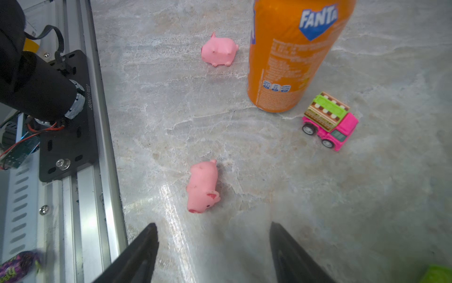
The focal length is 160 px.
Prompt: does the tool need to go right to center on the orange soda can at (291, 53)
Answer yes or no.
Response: Yes

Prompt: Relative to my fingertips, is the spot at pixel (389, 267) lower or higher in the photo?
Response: Lower

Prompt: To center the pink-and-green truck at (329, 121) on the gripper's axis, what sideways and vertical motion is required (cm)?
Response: right 11.0 and up 3.7

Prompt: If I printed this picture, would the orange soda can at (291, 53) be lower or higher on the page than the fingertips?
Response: Higher

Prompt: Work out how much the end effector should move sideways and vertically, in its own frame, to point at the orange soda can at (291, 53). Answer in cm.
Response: right 5.7 and up 8.9

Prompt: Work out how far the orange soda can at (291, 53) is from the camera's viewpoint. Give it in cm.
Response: 11.4

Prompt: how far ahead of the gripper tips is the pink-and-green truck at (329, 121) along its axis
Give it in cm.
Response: 7.7

